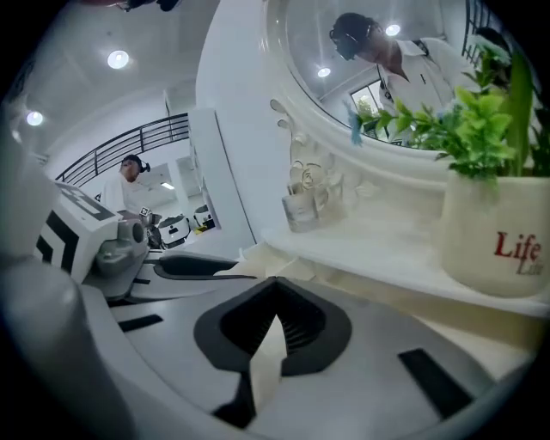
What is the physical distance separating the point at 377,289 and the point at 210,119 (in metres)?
1.576

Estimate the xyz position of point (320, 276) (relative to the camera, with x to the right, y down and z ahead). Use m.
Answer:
(0.086, 0.118, 0.229)

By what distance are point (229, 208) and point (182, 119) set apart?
3662 millimetres

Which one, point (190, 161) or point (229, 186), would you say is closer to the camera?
point (229, 186)

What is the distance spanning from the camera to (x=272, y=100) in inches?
10.90

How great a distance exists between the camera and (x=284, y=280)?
0.097 meters

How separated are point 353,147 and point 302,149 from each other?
0.438 feet

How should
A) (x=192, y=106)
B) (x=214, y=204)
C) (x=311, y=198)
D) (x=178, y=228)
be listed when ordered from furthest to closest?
(x=192, y=106)
(x=178, y=228)
(x=214, y=204)
(x=311, y=198)

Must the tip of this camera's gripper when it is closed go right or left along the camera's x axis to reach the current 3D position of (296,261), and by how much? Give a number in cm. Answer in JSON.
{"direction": "right", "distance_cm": 4.0}

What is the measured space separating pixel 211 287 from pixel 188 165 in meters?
3.691

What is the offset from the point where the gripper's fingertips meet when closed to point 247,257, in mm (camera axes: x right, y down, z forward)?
(-63, 48, 193)

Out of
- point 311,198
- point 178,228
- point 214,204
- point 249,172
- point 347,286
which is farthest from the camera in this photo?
point 178,228

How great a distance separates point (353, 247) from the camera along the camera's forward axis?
15.6 centimetres

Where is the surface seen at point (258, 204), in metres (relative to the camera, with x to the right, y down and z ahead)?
(-0.116, -0.072, 0.822)

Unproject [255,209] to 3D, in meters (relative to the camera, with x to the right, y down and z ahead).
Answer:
(-0.145, -0.043, 0.903)

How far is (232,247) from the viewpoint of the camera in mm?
1183

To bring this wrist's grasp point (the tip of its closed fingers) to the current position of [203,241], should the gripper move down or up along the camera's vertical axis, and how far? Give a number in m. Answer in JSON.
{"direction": "down", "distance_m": 0.186}

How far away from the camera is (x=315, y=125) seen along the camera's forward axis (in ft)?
0.714

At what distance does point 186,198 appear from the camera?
2.708 m

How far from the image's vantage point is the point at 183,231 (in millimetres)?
2034

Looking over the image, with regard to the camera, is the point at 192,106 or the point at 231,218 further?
the point at 192,106

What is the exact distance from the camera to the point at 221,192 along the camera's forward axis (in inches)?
43.60

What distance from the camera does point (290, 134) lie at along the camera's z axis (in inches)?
13.55

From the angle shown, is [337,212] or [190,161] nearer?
[337,212]

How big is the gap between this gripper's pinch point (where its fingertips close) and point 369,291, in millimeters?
184

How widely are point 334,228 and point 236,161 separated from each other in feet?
2.984

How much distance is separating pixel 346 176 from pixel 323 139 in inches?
3.27
